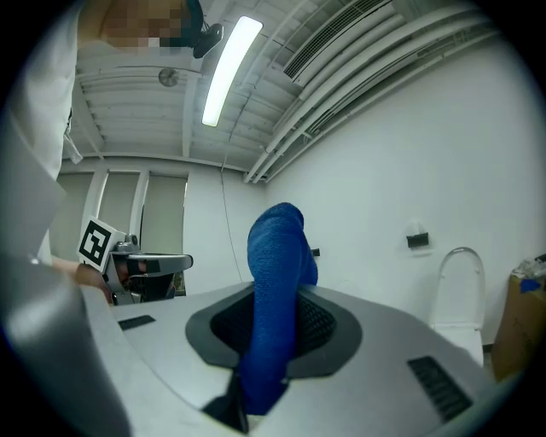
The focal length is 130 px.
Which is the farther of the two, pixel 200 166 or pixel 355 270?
pixel 200 166

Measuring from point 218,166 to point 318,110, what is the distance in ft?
6.501

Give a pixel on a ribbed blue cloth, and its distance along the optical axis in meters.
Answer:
(275, 257), 0.093 meters

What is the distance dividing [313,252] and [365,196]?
845 millimetres

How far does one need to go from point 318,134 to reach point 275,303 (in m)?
1.871

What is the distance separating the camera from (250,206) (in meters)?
2.460

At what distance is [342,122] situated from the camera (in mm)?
1229

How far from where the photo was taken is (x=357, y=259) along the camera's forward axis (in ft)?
3.673

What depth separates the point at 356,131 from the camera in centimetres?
110.5

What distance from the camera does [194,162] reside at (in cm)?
205.1

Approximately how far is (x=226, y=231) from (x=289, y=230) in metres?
2.204

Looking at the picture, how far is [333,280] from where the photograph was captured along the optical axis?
1328 millimetres

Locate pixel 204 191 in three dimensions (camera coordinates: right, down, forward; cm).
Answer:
(-125.8, -48.3, 205.1)

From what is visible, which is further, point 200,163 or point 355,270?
point 200,163

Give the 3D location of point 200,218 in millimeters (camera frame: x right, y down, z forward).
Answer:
(-1250, -4, 1928)

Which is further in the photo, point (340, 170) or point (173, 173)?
point (173, 173)

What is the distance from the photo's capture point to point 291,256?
0.095 meters

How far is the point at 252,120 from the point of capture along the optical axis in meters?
1.541
